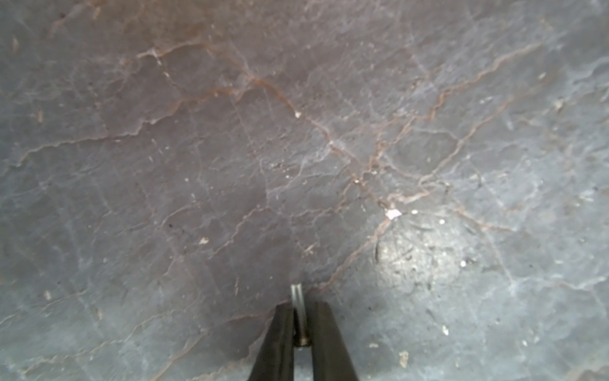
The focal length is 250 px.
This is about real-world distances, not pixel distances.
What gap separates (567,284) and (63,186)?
0.626 feet

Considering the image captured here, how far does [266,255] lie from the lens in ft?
0.313

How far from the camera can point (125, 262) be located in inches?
3.83

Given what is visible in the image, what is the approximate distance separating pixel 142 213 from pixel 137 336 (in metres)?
0.049

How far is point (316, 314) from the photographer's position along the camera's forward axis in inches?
3.48

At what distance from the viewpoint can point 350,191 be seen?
0.091 metres

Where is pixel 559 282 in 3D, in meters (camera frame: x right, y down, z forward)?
(0.093, 0.031, 0.094)

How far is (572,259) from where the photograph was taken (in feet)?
0.305

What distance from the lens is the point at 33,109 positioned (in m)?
0.088

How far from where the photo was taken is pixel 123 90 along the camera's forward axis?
8.6 cm

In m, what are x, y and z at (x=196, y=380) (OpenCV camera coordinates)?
(-0.045, 0.073, 0.105)

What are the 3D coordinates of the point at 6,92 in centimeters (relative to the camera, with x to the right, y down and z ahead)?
(-11.0, -3.4, 8.7)

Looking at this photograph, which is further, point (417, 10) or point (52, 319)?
point (52, 319)

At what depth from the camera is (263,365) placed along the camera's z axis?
6.7 centimetres

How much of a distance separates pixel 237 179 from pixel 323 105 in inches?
1.56

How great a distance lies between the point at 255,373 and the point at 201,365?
0.053m

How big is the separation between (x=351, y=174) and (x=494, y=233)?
0.181ft

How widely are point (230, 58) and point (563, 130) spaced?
116mm

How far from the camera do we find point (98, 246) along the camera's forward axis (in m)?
0.097
